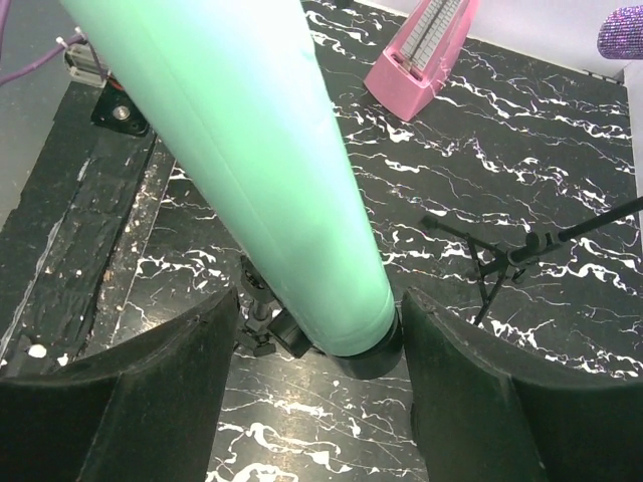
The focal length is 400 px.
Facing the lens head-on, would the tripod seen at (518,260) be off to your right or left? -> Left.
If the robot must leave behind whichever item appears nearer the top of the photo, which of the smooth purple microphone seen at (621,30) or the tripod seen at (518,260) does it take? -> The tripod.
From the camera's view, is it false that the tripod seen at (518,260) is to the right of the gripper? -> No.
